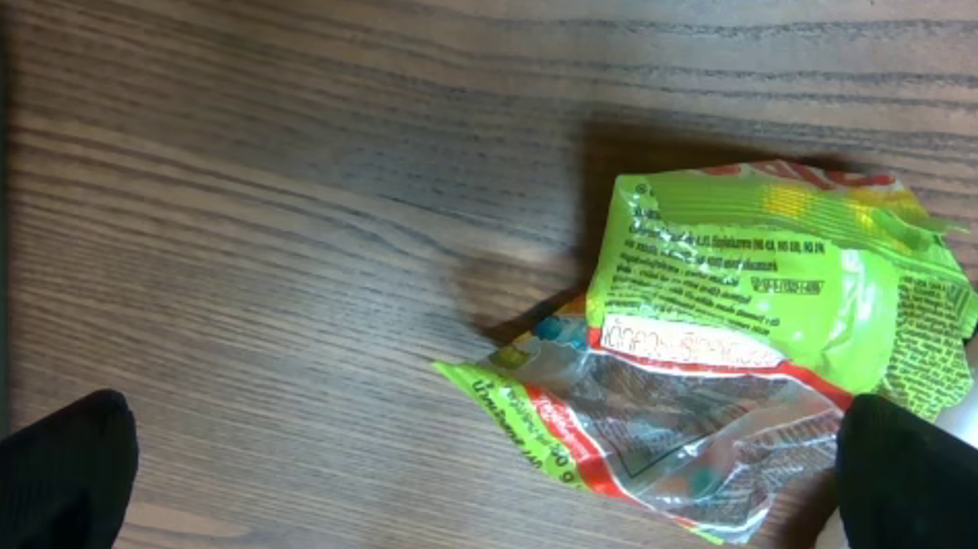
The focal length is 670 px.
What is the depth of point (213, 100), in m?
0.206
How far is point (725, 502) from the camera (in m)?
0.206
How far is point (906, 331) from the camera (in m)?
0.168
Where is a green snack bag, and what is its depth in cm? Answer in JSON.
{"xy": [785, 298], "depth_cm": 16.2}
